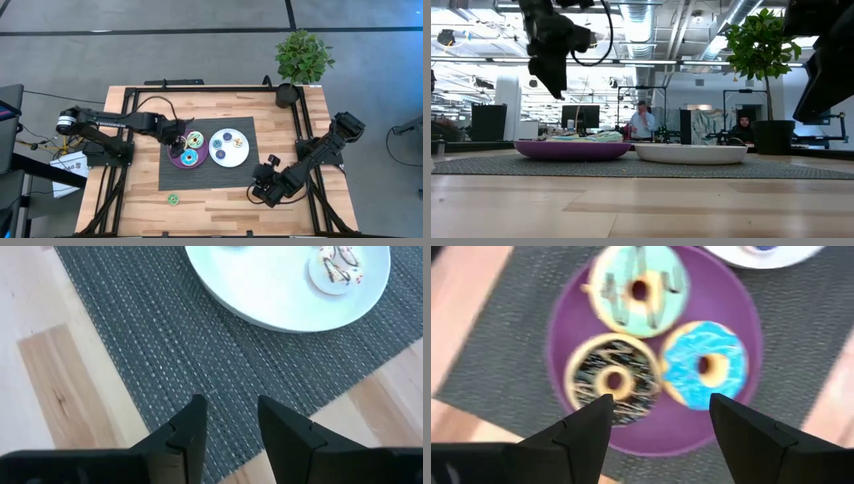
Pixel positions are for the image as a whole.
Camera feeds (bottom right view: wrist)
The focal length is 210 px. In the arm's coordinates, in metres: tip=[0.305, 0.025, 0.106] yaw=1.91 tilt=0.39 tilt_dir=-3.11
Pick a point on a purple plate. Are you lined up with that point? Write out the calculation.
Purple plate: pixel (563, 319)
Going straight down, the gripper lands at: (645, 392)
Offset right in the image ≈ -0.071 m
Offset up in the image ≈ 0.063 m
Image right, in the arm's axes = (cos(yaw), sin(yaw)) = (cos(1.91), sin(1.91)) = (-0.333, 0.943)
Image up, in the arm's axes = (-sin(yaw), cos(yaw)) = (-0.943, -0.333)
Move = offset right * image right + offset up * image up = -0.071 * (-0.333, 0.943) + 0.063 * (-0.943, -0.333) = (-0.036, -0.088) m
Goal = tip + move = (0.305, 0.025) + (-0.036, -0.088) = (0.269, -0.063) m
Distance to move = sqrt((-0.036)^2 + (-0.088)^2) = 0.095 m
Lined up (within 0.02 m)? 0.095 >= 0.02, so no
